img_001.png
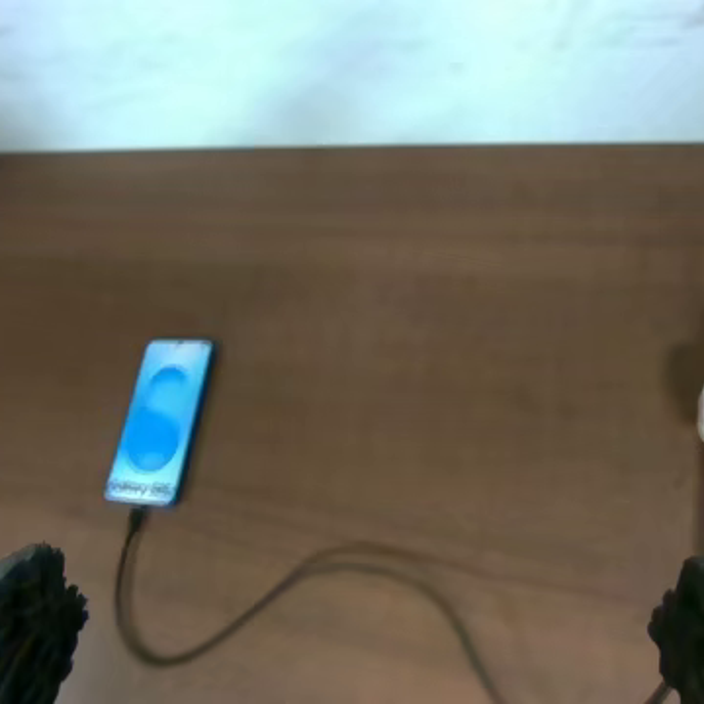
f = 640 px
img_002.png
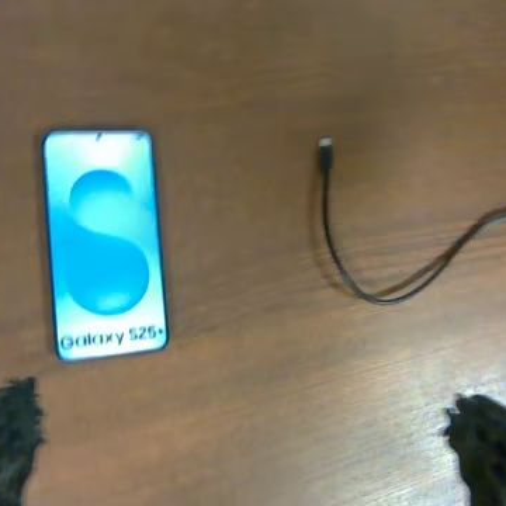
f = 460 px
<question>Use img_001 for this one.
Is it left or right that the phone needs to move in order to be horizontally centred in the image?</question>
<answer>Right</answer>
